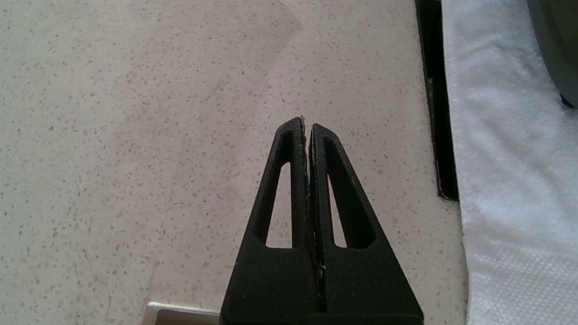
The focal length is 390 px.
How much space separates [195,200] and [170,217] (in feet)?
0.075

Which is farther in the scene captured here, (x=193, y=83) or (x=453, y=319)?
(x=193, y=83)

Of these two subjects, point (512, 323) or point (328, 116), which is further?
point (328, 116)

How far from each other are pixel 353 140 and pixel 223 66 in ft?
0.449

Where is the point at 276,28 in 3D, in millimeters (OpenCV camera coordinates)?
(-13, -135, 380)

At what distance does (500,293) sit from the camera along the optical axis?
282mm

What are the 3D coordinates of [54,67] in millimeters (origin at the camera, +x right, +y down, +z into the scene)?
(-213, -87, 332)

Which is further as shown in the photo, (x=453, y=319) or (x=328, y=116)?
(x=328, y=116)

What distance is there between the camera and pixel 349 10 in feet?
1.318

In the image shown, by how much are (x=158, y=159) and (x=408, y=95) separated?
0.228 m

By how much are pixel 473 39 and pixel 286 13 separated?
7.29 inches

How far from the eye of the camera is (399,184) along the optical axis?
1.028 feet

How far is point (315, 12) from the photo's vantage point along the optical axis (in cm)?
39.6

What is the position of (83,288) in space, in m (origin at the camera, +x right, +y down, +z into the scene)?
(-0.141, 0.087, 0.256)

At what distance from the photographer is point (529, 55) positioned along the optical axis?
1.214 ft

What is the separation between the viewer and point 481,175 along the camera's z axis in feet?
1.031

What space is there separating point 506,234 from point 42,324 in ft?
1.094

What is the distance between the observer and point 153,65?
0.343 meters

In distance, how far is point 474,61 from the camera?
36.8cm

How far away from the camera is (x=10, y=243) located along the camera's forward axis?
10.38 inches

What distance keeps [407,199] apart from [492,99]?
0.127 m
